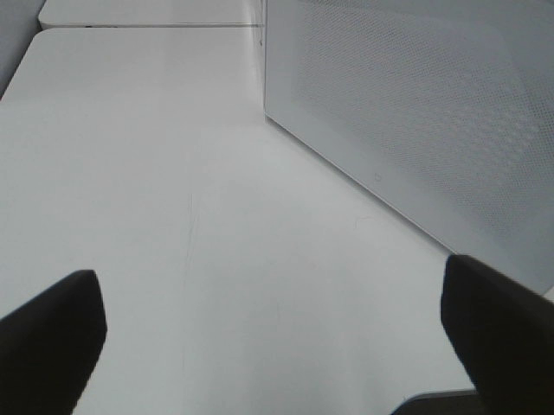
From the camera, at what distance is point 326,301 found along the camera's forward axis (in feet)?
1.242

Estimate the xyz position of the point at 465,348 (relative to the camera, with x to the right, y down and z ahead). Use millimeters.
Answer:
(49, 41, 111)

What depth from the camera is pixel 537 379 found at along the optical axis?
8.3 cm

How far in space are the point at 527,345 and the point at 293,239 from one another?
13.24 inches

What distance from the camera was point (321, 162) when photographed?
48.9 cm

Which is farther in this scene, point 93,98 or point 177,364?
point 93,98

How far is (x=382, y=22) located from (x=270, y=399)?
0.985 ft

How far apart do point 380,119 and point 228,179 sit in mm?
177

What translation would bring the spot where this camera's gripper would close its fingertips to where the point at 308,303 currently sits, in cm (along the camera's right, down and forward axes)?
(2.9, 7.0, 25.6)

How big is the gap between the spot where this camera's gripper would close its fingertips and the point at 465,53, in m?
0.247

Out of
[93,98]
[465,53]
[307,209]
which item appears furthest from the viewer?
[93,98]

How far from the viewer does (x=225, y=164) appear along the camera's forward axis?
48.3 cm

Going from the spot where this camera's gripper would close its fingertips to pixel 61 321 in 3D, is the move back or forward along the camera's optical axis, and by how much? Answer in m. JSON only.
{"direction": "back", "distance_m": 0.022}

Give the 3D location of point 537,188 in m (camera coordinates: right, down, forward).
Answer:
(0.182, 0.000, 0.300)

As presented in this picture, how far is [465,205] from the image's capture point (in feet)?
1.173

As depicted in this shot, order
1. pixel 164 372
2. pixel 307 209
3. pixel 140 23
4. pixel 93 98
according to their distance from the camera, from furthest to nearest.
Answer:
1. pixel 140 23
2. pixel 93 98
3. pixel 307 209
4. pixel 164 372

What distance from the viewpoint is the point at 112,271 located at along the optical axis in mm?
394

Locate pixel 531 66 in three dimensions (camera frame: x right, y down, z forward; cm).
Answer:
(15.6, -7.5, 26.3)

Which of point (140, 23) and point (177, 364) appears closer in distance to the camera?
point (177, 364)

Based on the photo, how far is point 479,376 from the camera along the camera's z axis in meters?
0.105

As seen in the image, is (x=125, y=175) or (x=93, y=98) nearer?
(x=125, y=175)

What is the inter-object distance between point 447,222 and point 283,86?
0.220m

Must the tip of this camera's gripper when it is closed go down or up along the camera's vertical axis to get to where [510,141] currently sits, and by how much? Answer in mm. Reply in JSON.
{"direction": "up", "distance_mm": 65}

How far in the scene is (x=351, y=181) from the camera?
47.0cm

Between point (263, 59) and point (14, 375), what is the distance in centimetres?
42.9

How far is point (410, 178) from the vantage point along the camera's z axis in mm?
390

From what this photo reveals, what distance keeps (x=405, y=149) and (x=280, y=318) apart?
18.4 cm
